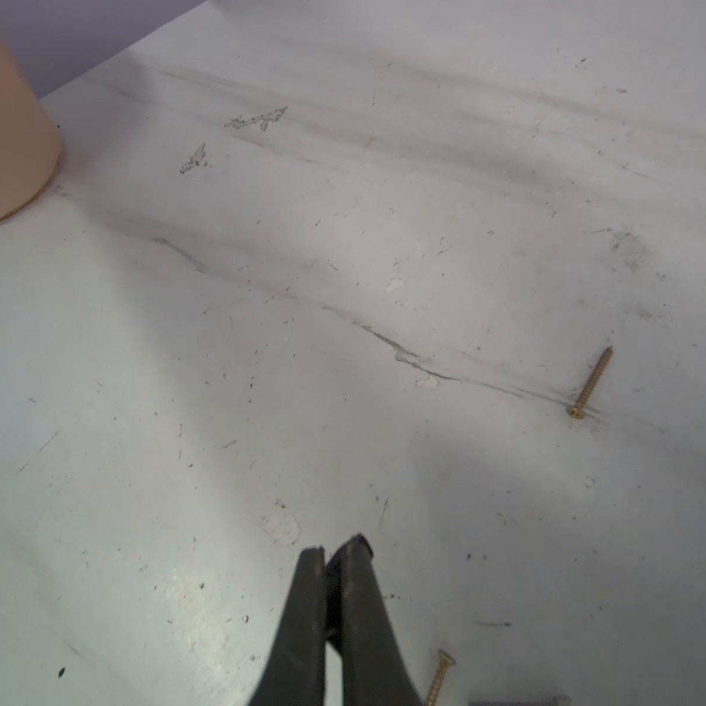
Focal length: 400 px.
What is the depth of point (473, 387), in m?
0.191
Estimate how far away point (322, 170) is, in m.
0.265
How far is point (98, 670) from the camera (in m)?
0.170
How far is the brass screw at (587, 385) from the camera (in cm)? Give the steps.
Real size: about 3.4 cm
Edge pixels: (573, 417), (603, 352)
Size in the image = sqrt((603 - 573)^2 + (417 - 352)^2) = 72 px
Depth = focal length * real size / size in the image = 400 * 3.4 / 72 = 18.9 cm
